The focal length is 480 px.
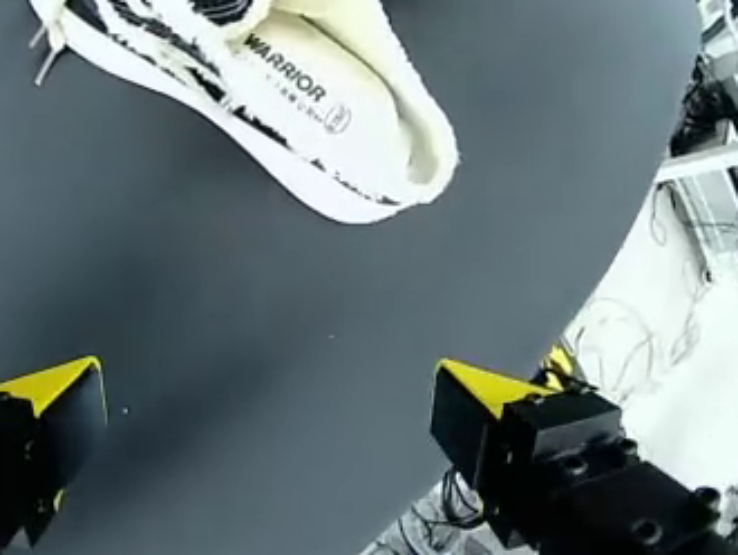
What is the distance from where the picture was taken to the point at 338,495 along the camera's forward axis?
260 mm

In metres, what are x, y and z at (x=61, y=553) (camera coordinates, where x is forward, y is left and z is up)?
(0.202, 0.165, -0.175)

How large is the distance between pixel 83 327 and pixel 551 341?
29.0 cm

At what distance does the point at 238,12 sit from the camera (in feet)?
0.45

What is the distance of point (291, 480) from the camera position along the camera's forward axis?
249 millimetres

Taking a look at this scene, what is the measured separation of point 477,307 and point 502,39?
0.18 m

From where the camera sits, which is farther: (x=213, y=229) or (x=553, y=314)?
(x=553, y=314)

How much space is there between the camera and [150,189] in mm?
217

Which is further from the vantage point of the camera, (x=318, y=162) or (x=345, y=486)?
(x=345, y=486)

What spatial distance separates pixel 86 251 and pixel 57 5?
125 millimetres

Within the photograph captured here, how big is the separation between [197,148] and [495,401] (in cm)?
19.5

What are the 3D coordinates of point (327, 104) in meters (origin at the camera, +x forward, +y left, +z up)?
(0.230, 0.020, 0.088)

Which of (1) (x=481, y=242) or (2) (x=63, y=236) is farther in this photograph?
(1) (x=481, y=242)

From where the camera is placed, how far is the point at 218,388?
0.23 meters

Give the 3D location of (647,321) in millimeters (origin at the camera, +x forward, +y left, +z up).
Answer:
(1506, -1020, -194)

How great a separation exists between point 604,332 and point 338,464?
4.601 feet

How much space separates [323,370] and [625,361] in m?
1.55

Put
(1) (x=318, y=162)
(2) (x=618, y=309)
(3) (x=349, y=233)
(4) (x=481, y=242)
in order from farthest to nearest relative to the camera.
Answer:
1. (2) (x=618, y=309)
2. (4) (x=481, y=242)
3. (3) (x=349, y=233)
4. (1) (x=318, y=162)

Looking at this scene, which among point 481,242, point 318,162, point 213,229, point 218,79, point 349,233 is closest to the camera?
point 218,79

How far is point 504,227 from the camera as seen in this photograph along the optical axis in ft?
0.97

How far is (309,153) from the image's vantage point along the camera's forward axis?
7.35 inches

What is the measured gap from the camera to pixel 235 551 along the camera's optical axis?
23.9cm

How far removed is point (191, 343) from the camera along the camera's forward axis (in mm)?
227
